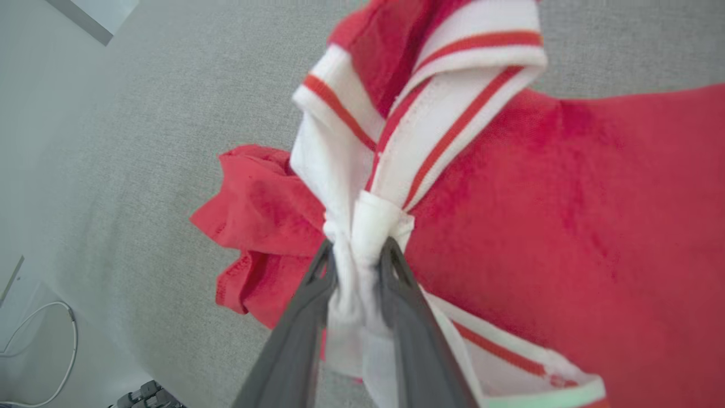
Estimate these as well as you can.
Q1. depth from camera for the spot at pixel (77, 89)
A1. 0.345 metres

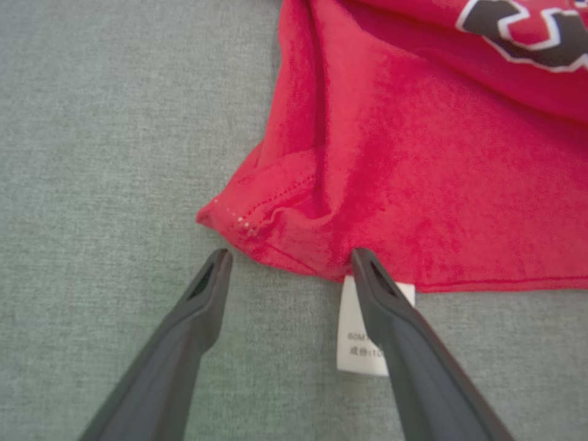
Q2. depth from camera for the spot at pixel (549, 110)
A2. 0.129 metres

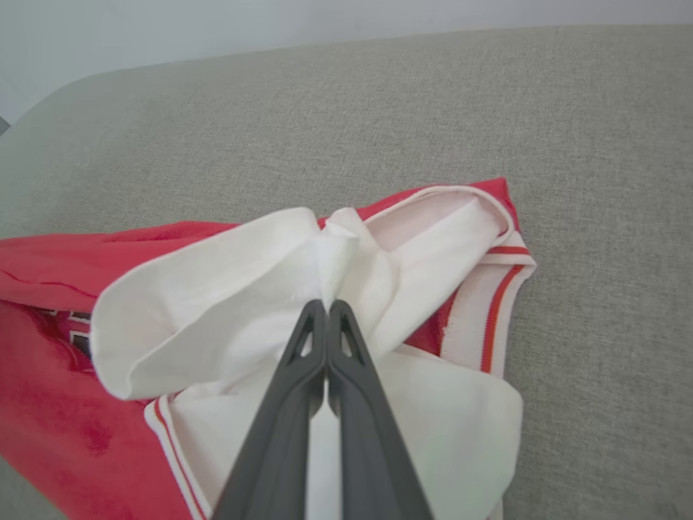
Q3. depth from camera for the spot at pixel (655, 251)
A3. 0.152 metres

